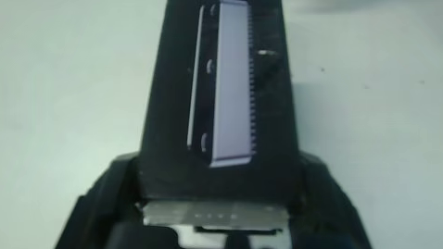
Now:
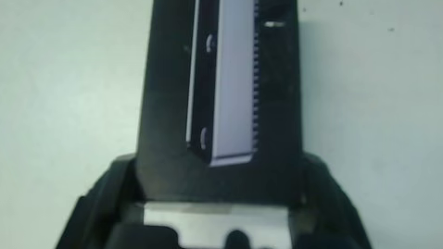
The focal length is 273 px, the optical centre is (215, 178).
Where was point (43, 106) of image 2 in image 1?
[74, 155]
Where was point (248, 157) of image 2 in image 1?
moved
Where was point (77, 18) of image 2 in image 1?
[109, 85]
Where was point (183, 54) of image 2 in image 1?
moved
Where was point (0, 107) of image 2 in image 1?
[36, 156]
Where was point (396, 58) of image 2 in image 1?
[374, 108]
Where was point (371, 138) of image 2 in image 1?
[362, 173]
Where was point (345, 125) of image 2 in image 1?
[338, 163]
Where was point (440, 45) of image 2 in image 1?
[411, 96]
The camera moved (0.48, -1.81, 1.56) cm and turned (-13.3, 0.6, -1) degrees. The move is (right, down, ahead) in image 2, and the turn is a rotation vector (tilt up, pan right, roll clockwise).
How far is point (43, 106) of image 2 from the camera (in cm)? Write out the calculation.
In image 1: (74, 155)
Lens distortion: small
Without the rotation = (74, 155) rotated by (13.3, -0.6, 1) degrees = (64, 86)
Shift in x = 64 - 43 = 21 px
Pixels from centre = 64 - 215 = -151 px
Depth = (focal length × move right - pixels from centre × move ahead) / shift = (273 × 0.48 - (-151) × 1.56) / 21 = (131.04 - (-235.56)) / 21 = 366.6 / 21 = 17.5 cm
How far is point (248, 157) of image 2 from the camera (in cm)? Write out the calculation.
In image 1: it moved, so can't triangulate
Depth ≈ 9.0 cm
